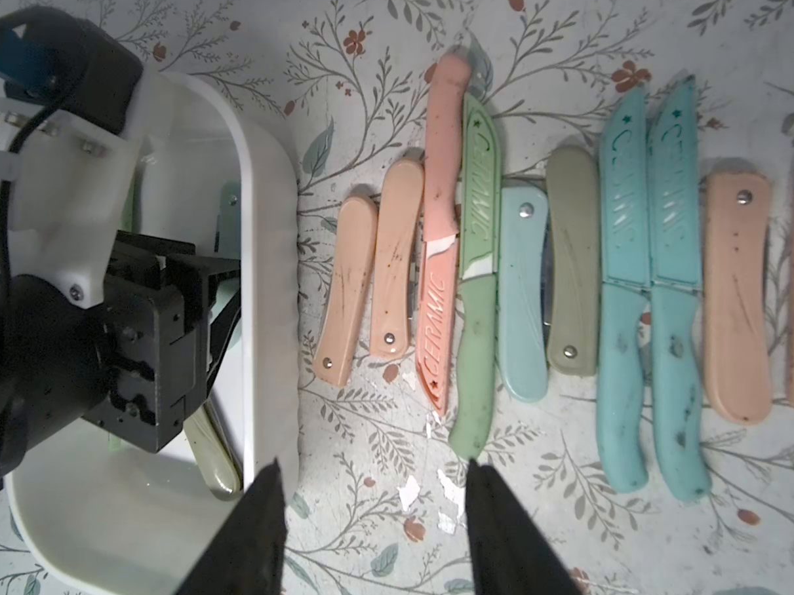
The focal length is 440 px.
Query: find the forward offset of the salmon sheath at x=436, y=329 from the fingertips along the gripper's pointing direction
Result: 12.2 cm
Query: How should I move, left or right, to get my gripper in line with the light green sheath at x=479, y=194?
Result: right
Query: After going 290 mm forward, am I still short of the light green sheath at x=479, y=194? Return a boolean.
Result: false
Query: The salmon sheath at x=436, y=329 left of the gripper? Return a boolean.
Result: false
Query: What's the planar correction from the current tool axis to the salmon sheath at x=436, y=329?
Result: right: 2.6 cm; down: 5.3 cm
